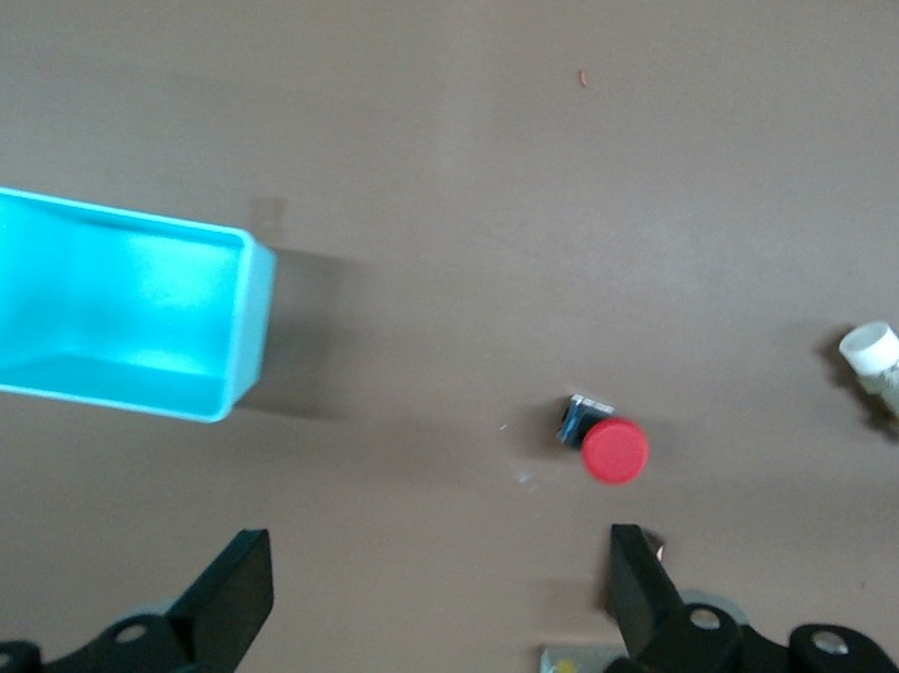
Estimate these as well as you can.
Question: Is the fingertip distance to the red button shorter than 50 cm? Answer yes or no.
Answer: yes

